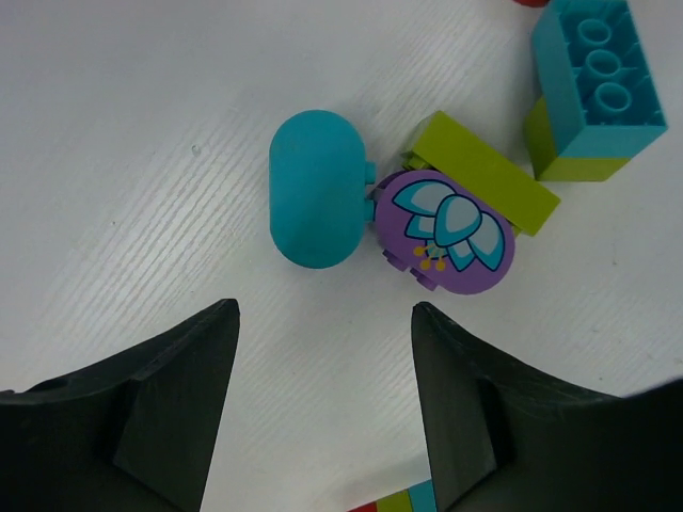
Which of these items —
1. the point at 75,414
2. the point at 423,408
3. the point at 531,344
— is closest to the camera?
the point at 75,414

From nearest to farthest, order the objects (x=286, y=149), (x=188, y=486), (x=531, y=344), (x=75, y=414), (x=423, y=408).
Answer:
(x=75, y=414), (x=188, y=486), (x=423, y=408), (x=286, y=149), (x=531, y=344)

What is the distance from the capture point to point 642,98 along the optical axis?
15.3 cm

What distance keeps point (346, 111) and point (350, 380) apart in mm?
132

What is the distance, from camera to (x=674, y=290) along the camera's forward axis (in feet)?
0.692

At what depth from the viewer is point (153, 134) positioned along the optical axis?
188 mm

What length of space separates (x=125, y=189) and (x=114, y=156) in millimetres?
15

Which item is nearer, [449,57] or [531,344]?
[449,57]

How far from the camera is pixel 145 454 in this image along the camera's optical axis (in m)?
0.080

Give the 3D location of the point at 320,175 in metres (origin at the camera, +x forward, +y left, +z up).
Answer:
(0.163, 0.007, 0.034)

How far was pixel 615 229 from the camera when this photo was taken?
0.204 meters

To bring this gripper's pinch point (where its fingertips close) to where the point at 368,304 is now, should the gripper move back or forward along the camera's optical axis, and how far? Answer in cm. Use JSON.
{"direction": "forward", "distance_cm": 5.8}

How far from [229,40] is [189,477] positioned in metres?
0.171

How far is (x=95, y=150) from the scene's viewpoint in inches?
7.43

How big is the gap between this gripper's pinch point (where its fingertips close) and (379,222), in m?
0.045

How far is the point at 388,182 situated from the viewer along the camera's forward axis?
0.549ft

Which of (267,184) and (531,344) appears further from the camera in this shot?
(531,344)

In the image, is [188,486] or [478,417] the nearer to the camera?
[478,417]

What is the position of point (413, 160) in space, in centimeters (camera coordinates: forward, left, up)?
(17.0, -3.1, 4.2)

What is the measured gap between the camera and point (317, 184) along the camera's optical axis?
0.537 ft

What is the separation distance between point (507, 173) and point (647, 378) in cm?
14.9

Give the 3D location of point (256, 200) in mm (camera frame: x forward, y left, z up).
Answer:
(196, 38, 29)

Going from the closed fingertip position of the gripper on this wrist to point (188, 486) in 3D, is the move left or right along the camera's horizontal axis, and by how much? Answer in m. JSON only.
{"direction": "left", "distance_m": 0.031}

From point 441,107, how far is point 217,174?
0.107 m

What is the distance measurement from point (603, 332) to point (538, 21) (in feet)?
0.504

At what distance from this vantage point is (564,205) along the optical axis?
200 millimetres

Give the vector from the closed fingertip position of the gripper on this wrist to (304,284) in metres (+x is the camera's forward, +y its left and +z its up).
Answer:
(0.055, 0.011, 0.006)
